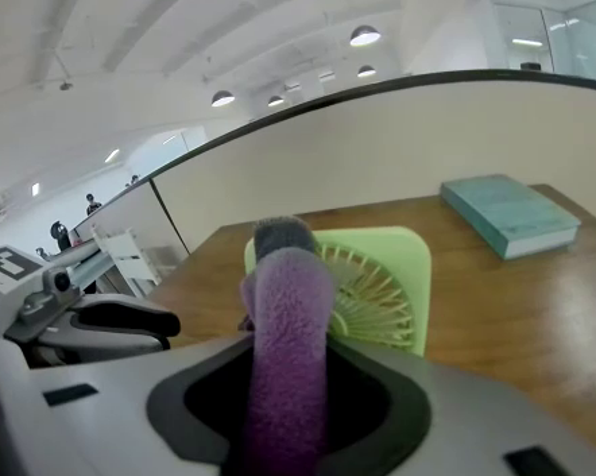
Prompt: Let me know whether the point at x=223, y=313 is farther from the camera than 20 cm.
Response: Yes

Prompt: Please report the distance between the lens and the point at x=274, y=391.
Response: It's 7.0 cm away.

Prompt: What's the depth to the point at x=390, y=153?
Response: The depth is 42.4 cm.

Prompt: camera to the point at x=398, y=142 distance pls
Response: The depth is 40.6 cm.

